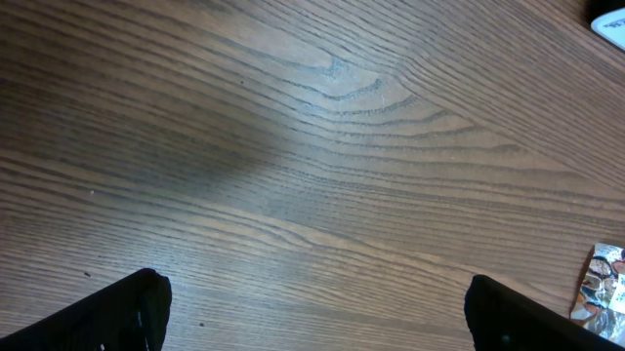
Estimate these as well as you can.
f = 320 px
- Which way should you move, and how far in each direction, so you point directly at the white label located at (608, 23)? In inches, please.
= right: 8.7, up: 2.8
